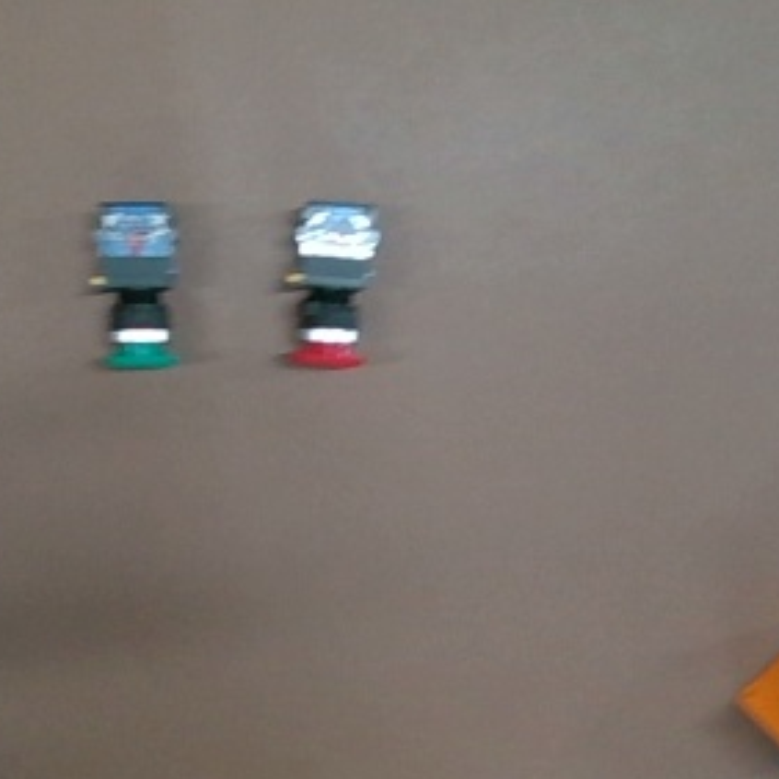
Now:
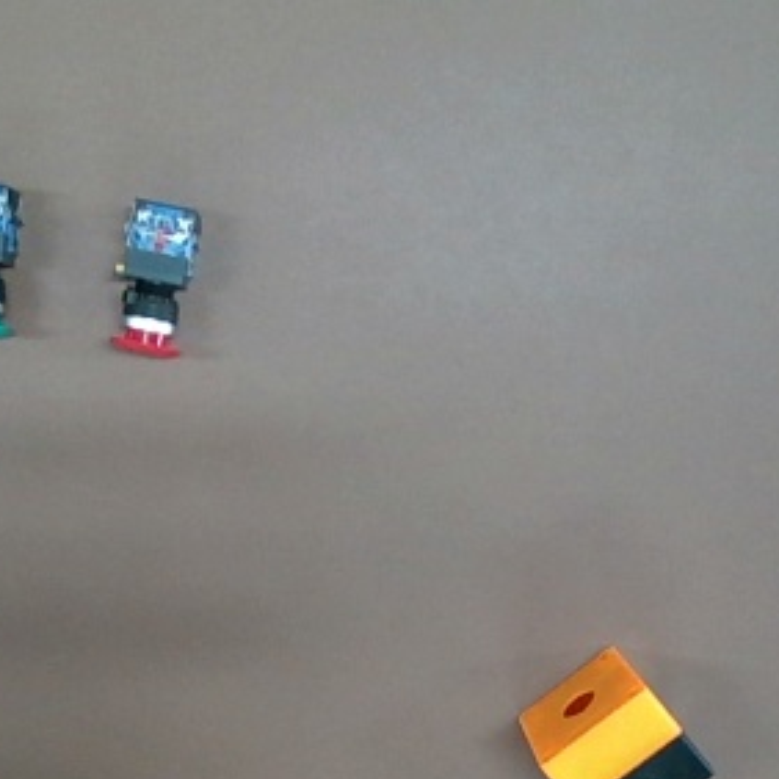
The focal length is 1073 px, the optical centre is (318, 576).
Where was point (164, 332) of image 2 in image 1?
[344, 341]
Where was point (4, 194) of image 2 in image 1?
[163, 213]
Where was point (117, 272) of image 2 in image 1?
[289, 281]
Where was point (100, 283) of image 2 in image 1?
[268, 294]
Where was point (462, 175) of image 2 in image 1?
[646, 134]
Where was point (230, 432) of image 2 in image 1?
[418, 437]
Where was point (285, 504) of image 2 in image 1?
[481, 505]
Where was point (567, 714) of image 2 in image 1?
out of view
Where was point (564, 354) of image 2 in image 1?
[764, 314]
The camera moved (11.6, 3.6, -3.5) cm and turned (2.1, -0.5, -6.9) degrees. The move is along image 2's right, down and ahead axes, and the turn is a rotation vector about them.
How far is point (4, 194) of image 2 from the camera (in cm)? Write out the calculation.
Match in image 1: (163, 213)
Lens distortion: small
Corrected for the turn = (163, 213) rotated by (-2.1, 0.5, 6.9) degrees = (216, 241)
Shift in x = 216 − 4 = 212 px
Pixels from centre = 216 − 318 = -102 px
Depth = (focal length × move right − pixels from centre × move ahead) ÷ shift = (1073 × 11.6 − (-102) × (-3.5)) ÷ 212 = (12446.8 − 357) ÷ 212 = 12089.8 ÷ 212 = 57.0 cm
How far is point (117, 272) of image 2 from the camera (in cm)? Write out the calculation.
Match in image 1: (289, 281)
Lens distortion: small
Corrected for the turn = (289, 281) rotated by (-2.1, 0.5, 6.9) degrees = (332, 322)
Shift in x = 332 − 117 = 215 px
Pixels from centre = 332 − 318 = 14 px
Depth = (focal length × move right − pixels from centre × move ahead) ÷ shift = (1073 × 11.6 − 14 × (-3.5)) ÷ 215 = (12446.8 − (-49)) ÷ 215 = 12495.8 ÷ 215 = 58.1 cm
